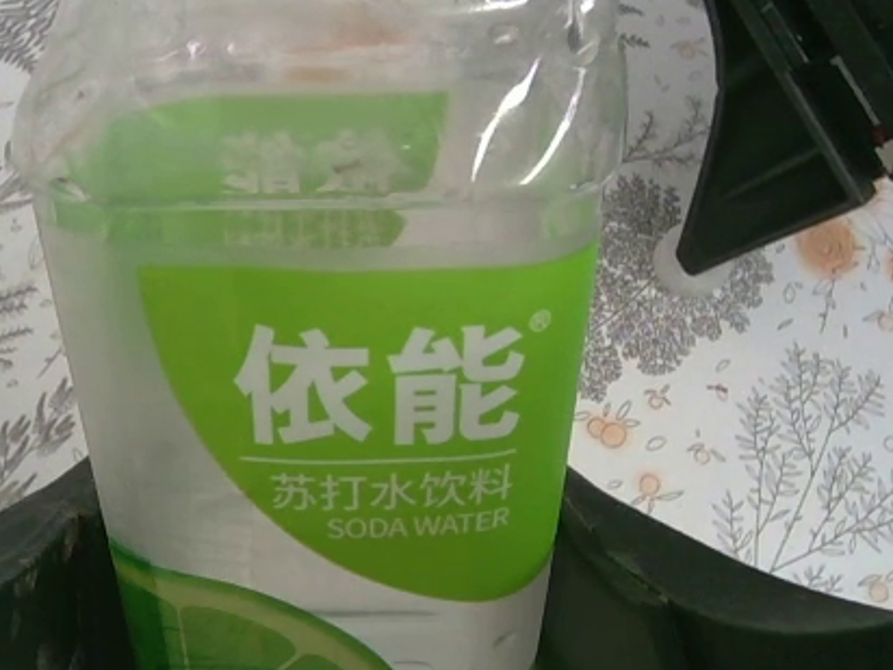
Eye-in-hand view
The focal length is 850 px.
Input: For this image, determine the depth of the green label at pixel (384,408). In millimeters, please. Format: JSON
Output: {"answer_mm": 76}
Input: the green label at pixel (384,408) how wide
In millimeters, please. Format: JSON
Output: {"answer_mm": 36}
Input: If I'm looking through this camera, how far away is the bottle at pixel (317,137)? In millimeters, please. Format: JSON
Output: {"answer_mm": 67}
